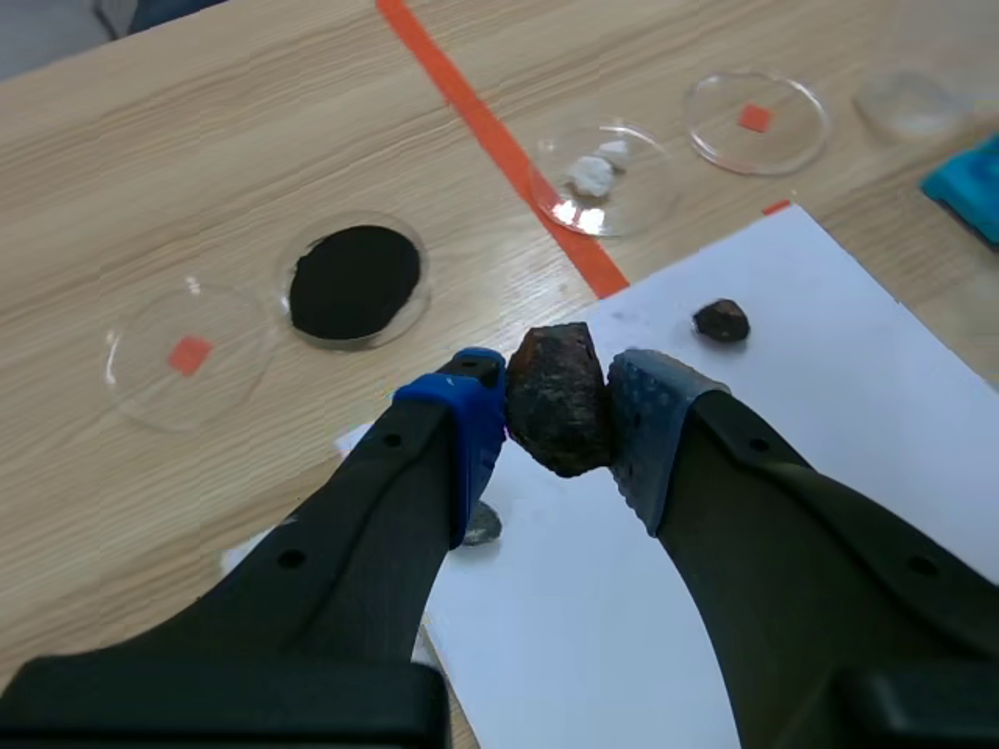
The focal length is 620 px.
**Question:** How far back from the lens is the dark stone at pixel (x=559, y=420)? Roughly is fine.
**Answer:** 0.14 meters.

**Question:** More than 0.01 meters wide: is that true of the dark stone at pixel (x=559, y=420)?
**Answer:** Yep.

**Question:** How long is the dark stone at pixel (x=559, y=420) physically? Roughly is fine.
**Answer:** 0.04 meters.

